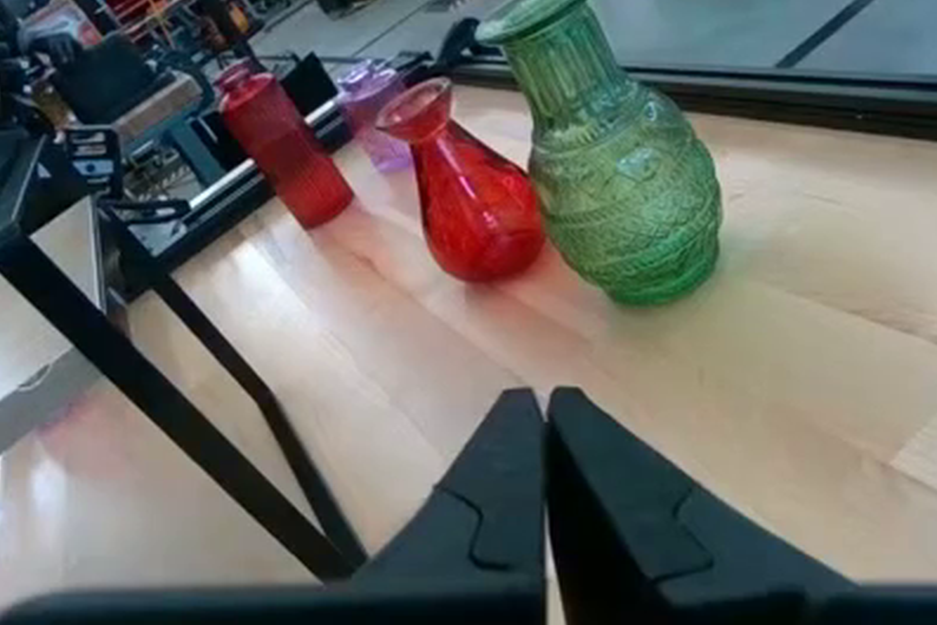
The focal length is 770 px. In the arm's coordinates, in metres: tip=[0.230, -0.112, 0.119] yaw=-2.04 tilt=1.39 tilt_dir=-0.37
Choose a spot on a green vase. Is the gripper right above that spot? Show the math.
Green vase: pixel (619, 166)
Spot straight below the gripper: below the picture
Gap right in the picture ≈ 0.024 m
Gap up in the picture ≈ 0.195 m
Picture right, in the arm's axes = (cos(yaw), sin(yaw)) = (cos(-2.04), sin(-2.04)) = (-0.452, -0.892)
Picture up, in the arm's axes = (-sin(yaw), cos(yaw)) = (0.892, -0.452)
Move = gap right × picture right + gap up × picture up = 0.024 × (-0.452, -0.892) + 0.195 × (0.892, -0.452) = (0.163, -0.110) m
New position = tip + move = (0.230, -0.112) + (0.163, -0.110) = (0.393, -0.222) m
Distance to move = √(0.163² + (-0.110)²) = 0.197 m
Lined up (within 0.02 m)? 0.197 ≥ 0.02, so no
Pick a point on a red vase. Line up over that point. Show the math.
Red vase: pixel (482, 227)
Spot straight below the gripper: below the picture
Gap right in the picture ≈ -0.052 m
Gap up in the picture ≈ 0.274 m
Picture right, in the arm's axes = (cos(yaw), sin(yaw)) = (cos(-2.04), sin(-2.04)) = (-0.452, -0.892)
Picture up, in the arm's axes = (-sin(yaw), cos(yaw)) = (0.892, -0.452)
Move = gap right × picture right + gap up × picture up = -0.052 × (-0.452, -0.892) + 0.274 × (0.892, -0.452) = (0.268, -0.077) m
New position = tip + move = (0.230, -0.112) + (0.268, -0.077) = (0.498, -0.189) m
Distance to move = √(0.268² + (-0.077)²) = 0.279 m
Already lined up (within 0.02 m)? 0.279 ≥ 0.02, so no
